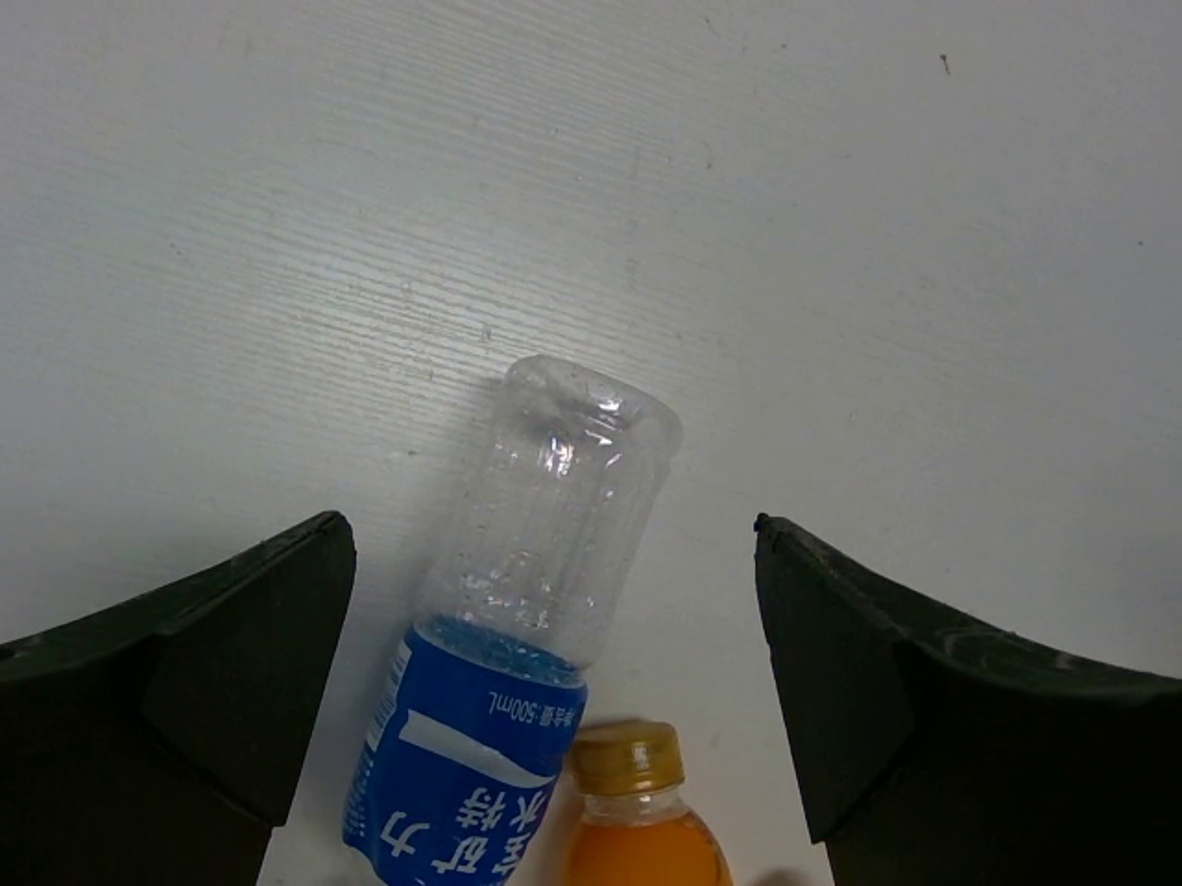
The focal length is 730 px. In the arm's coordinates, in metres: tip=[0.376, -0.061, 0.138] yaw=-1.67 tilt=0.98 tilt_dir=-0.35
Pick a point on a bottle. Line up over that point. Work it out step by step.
Bottle: pixel (470, 737)
Spot straight below the gripper: (448, 511)
Error right in the picture ≈ -0.003 m
Error up in the picture ≈ -0.063 m
Picture right, in the arm's axes = (cos(yaw), sin(yaw)) = (cos(-1.67), sin(-1.67)) = (-0.099, -0.995)
Picture up, in the arm's axes = (-sin(yaw), cos(yaw)) = (0.995, -0.099)
Move = error right × picture right + error up × picture up = -0.003 × (-0.099, -0.995) + (-0.063) × (0.995, -0.099) = (-0.062, 0.009) m
Goal = tip + move = (0.376, -0.061) + (-0.062, 0.009) = (0.314, -0.052) m
Distance to move = √((-0.062)² + 0.009²) = 0.063 m
Already lined up (within 0.02 m)? 0.063 ≥ 0.02, so no
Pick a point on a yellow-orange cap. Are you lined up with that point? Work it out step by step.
Yellow-orange cap: pixel (621, 757)
Spot straight below the gripper: (448, 511)
Error right in the picture ≈ 0.058 m
Error up in the picture ≈ -0.088 m
Picture right, in the arm's axes = (cos(yaw), sin(yaw)) = (cos(-1.67), sin(-1.67)) = (-0.099, -0.995)
Picture up, in the arm's axes = (-sin(yaw), cos(yaw)) = (0.995, -0.099)
Move = error right × picture right + error up × picture up = 0.058 × (-0.099, -0.995) + (-0.088) × (0.995, -0.099) = (-0.093, -0.049) m
Goal = tip + move = (0.376, -0.061) + (-0.093, -0.049) = (0.283, -0.110) m
Distance to move = √((-0.093)² + (-0.049)²) = 0.105 m
Lined up (within 0.02 m)? 0.105 ≥ 0.02, so no
